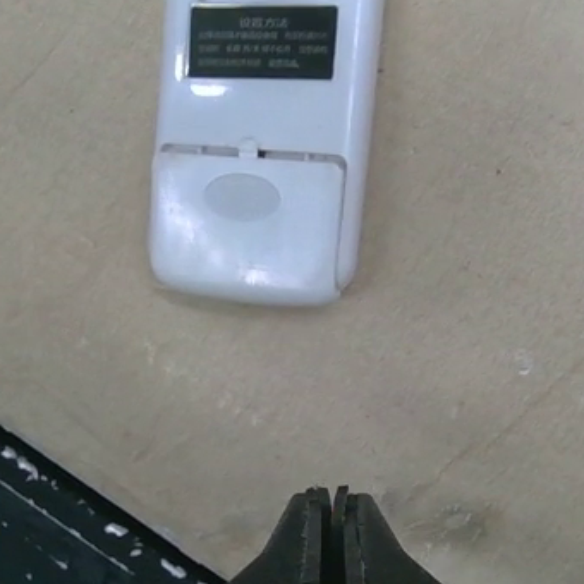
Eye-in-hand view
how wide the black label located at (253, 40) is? 0.016 m.
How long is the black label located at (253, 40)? 0.036 m.
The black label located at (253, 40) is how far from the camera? 0.179 m.
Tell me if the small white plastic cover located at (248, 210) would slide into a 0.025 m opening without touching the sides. Nope.
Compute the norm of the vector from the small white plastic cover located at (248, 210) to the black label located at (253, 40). 0.041 m.
